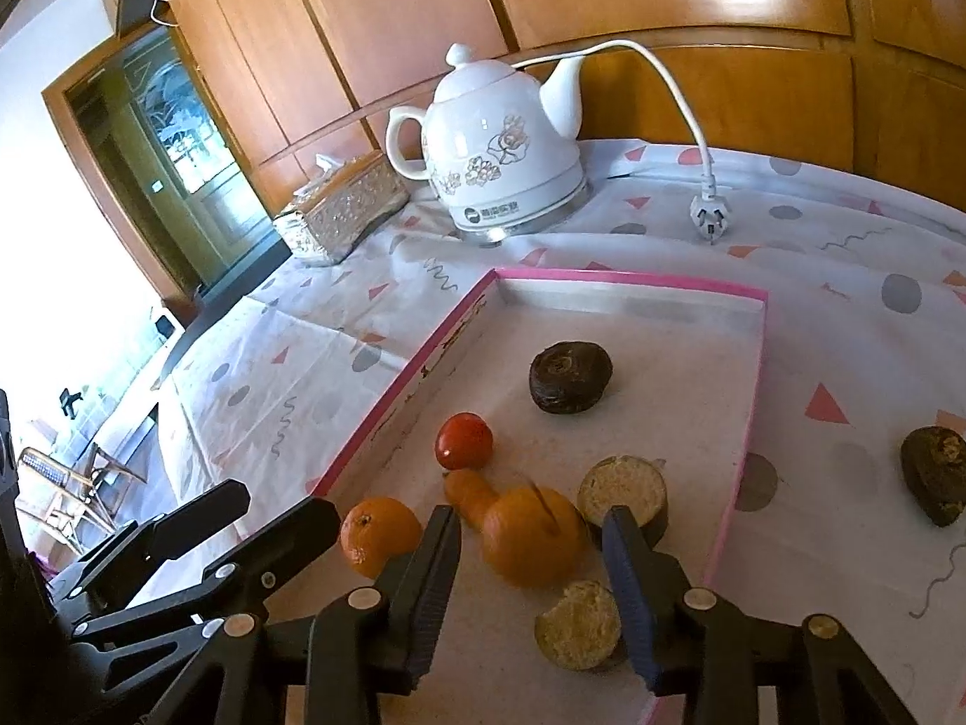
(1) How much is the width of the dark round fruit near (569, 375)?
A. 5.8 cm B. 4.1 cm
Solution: B
